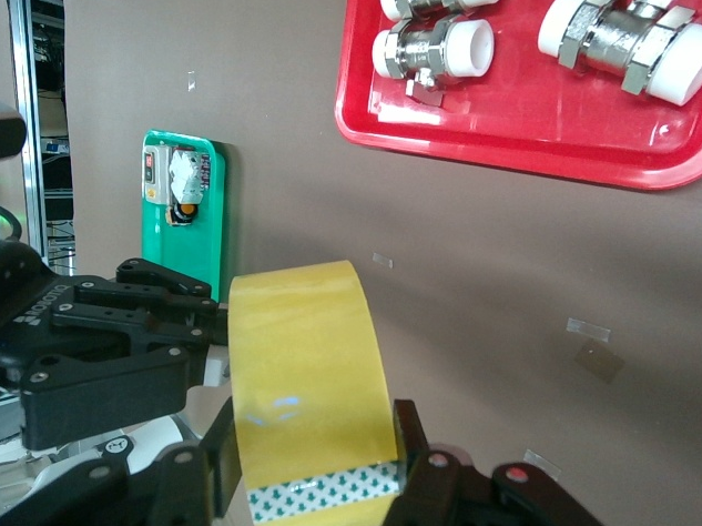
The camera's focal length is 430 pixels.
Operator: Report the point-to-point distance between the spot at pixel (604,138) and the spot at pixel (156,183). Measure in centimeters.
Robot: 66.9cm
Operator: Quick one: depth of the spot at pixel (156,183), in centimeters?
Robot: 73.2cm
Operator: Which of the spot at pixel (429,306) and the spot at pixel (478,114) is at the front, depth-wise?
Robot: The spot at pixel (478,114)
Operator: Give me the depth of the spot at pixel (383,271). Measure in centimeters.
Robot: 47.2cm
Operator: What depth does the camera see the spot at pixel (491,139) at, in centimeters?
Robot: 36.2cm
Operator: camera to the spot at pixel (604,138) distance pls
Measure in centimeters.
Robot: 30.9cm
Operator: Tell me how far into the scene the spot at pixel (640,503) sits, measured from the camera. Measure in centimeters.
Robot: 32.2cm
